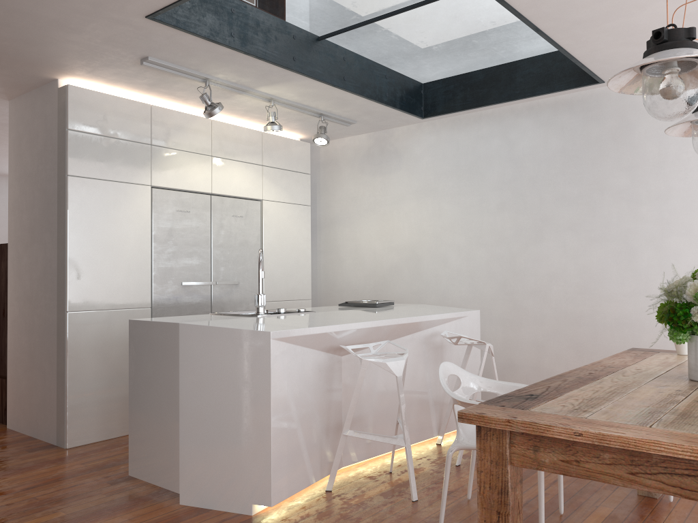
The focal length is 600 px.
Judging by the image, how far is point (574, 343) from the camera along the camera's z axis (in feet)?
14.9

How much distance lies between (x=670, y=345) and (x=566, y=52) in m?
2.09

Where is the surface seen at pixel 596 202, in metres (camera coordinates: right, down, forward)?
(1.82, -0.43, 4.46)

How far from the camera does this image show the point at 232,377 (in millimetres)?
2914

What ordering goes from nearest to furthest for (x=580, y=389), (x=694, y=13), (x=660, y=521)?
1. (x=580, y=389)
2. (x=660, y=521)
3. (x=694, y=13)

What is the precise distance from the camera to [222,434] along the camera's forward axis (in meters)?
2.93

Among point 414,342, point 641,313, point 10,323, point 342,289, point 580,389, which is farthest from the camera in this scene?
point 342,289

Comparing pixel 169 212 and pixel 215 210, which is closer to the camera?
pixel 169 212

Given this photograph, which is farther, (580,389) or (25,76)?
(25,76)

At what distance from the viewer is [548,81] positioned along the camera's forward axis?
15.0 ft

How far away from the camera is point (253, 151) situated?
534 cm

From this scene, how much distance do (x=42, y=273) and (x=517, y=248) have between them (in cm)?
356

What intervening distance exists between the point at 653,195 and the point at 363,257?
2581 mm

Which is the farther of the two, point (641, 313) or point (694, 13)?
point (641, 313)

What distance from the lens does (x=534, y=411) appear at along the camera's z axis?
174 cm

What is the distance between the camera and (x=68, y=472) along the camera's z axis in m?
3.51

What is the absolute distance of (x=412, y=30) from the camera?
412 cm

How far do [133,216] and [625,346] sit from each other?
3668 millimetres

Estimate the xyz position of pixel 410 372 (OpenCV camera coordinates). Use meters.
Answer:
(0.39, 0.71, 3.86)

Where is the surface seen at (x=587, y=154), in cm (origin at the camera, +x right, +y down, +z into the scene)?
(178, -80, 450)

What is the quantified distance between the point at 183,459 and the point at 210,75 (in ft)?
8.24

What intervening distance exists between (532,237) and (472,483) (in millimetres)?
2317

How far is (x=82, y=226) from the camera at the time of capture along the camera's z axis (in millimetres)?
4122
